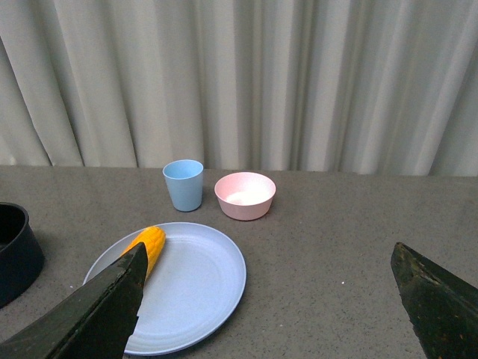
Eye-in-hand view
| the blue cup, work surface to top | 3 inches |
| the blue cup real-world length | 4 inches |
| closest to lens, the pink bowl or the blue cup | the blue cup |
